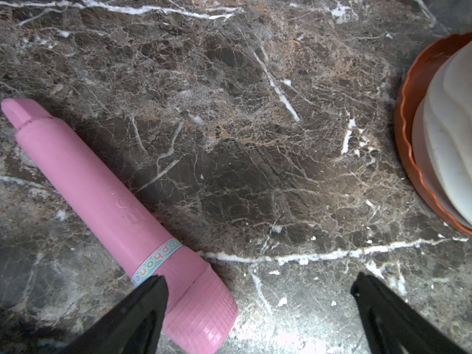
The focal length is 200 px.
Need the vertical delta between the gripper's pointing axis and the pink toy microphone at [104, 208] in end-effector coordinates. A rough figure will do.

Up: 5 millimetres.

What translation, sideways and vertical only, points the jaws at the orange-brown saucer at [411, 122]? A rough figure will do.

Right: 160 millimetres, then up: 37 millimetres.

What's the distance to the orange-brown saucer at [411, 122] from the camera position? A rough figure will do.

210 millimetres.

